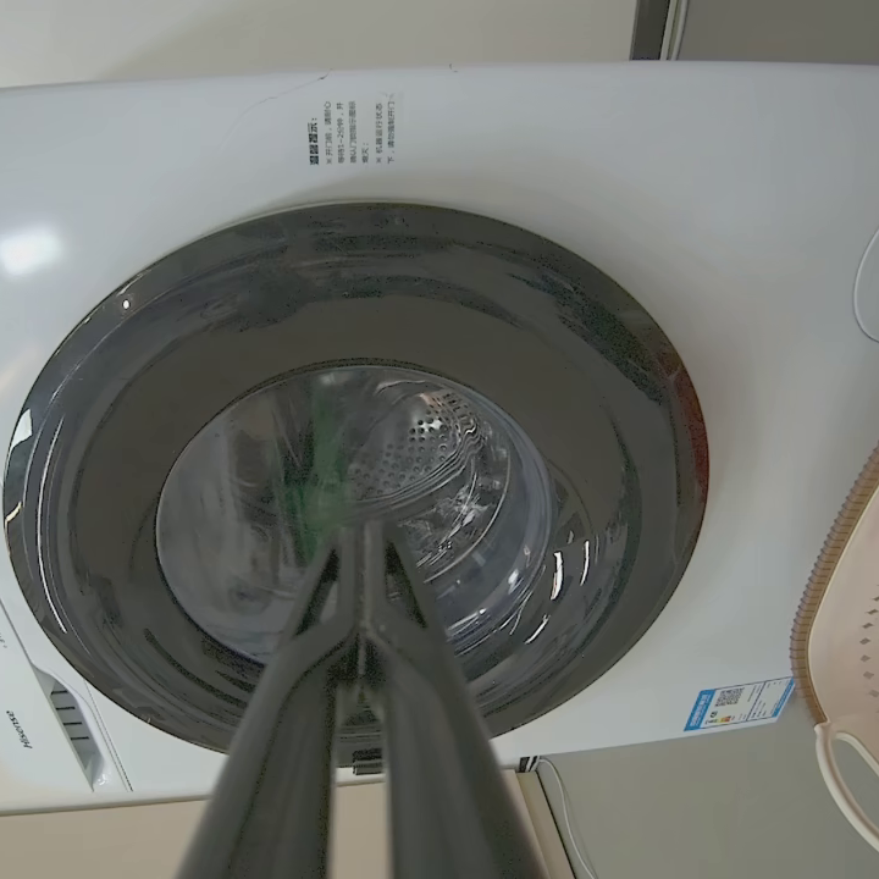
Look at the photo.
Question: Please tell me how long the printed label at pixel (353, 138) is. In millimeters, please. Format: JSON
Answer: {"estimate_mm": 47}

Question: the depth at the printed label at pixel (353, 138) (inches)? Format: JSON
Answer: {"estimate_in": 12.3}

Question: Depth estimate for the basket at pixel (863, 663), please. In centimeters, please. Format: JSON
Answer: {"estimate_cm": 42.0}

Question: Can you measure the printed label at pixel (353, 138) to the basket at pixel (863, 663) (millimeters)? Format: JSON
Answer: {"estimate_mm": 492}

